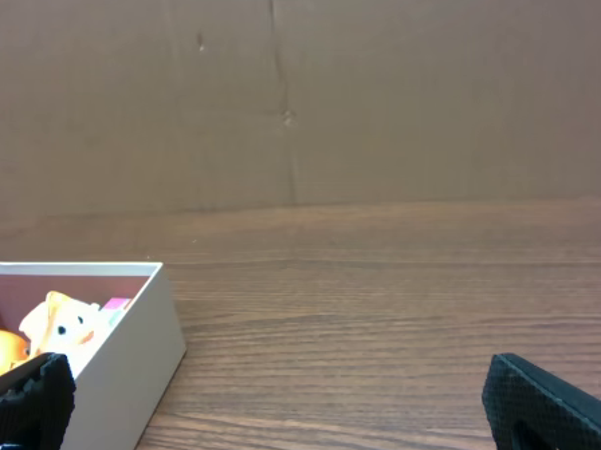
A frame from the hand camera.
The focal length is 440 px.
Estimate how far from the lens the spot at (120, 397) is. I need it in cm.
27.4 cm
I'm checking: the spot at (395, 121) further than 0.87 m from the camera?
no
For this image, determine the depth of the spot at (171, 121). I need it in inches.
23.9 in
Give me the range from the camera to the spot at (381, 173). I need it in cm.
60.5 cm
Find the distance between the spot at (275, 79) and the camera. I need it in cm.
56.4 cm
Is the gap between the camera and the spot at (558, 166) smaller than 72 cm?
yes
